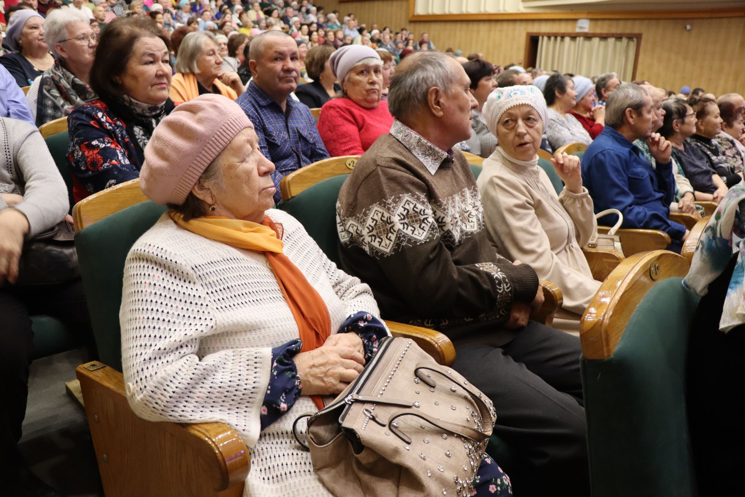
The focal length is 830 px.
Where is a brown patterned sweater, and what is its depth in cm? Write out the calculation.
Location: (426, 241)
Edges: (366, 154), (500, 344)
Size in the image = √((500 − 366)² + (344 − 154)²) = 232 px
Actual size ≈ 63.5 cm
Distance from the camera = focal length × actual size ÷ size in the image = 830 × 63.5 ÷ 232 = 227.2 cm
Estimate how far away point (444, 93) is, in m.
2.330
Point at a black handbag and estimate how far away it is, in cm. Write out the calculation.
Location: (49, 258)
Edges: (16, 285), (74, 232)
Size in the image = √((74 − 16)² + (285 − 232)²) = 79 px
Actual size ≈ 21.4 cm
Distance from the camera = focal length × actual size ÷ size in the image = 830 × 21.4 ÷ 79 = 224.8 cm
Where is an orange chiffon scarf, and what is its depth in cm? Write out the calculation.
Location: (282, 270)
Edges: (174, 211), (328, 334)
Size in the image = √((328 − 174)² + (334 − 211)²) = 197 px
Actual size ≈ 46.8 cm
Distance from the camera = focal length × actual size ÷ size in the image = 830 × 46.8 ÷ 197 = 197.2 cm
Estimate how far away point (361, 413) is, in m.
1.700
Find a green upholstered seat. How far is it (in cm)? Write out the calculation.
Location: (40, 323)
Edges: (49, 355), (65, 131)
Size in the image = √((65 − 49)² + (355 − 131)²) = 225 px
Actual size ≈ 62.5 cm
Distance from the camera = focal length × actual size ÷ size in the image = 830 × 62.5 ÷ 225 = 230.6 cm
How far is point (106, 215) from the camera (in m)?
2.026
